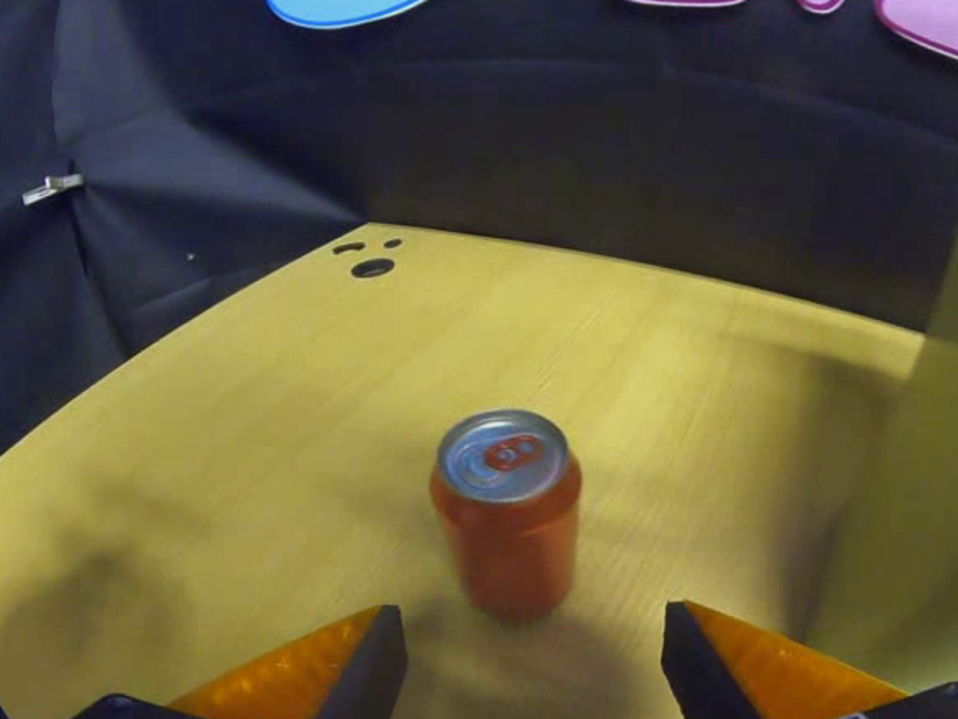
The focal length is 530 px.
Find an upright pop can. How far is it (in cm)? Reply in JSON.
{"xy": [509, 512], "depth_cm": 18.6}
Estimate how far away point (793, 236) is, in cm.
43.5
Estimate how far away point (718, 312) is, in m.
0.488
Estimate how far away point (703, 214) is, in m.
0.470
